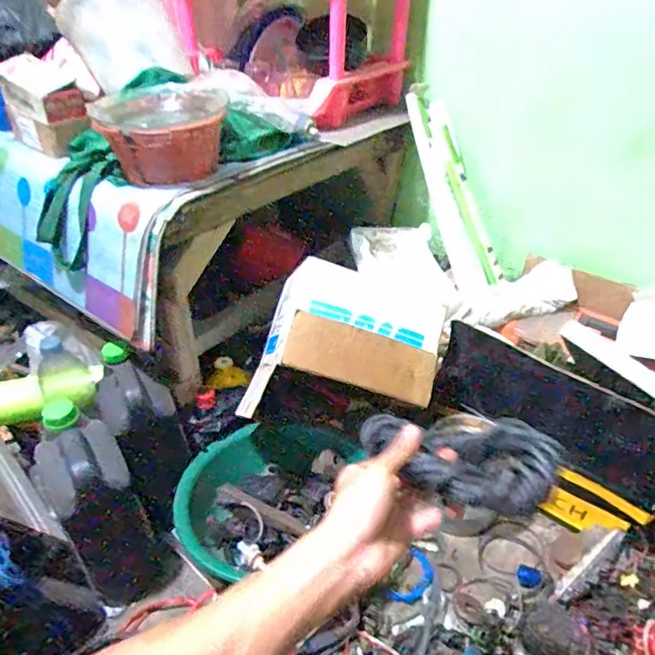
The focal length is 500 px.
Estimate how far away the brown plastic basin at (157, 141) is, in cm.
78.5
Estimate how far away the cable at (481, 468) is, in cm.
43.2
